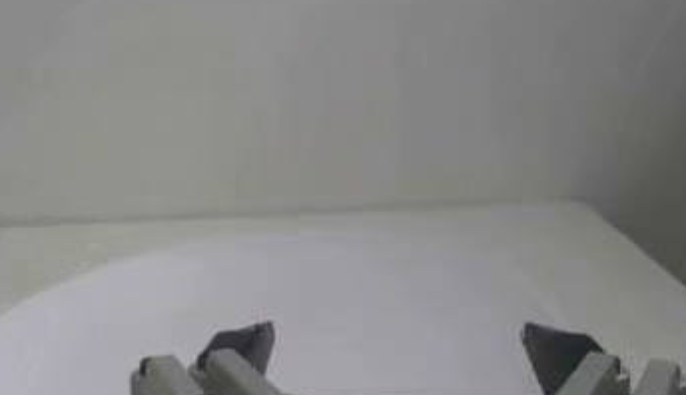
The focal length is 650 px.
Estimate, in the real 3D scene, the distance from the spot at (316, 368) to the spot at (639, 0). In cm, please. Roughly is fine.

46 centimetres.

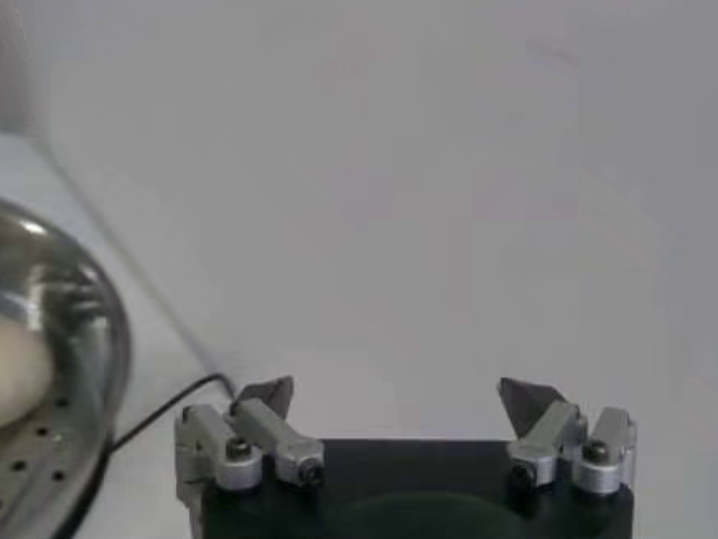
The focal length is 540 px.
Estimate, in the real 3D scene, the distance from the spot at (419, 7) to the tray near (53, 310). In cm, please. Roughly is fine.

34 centimetres.

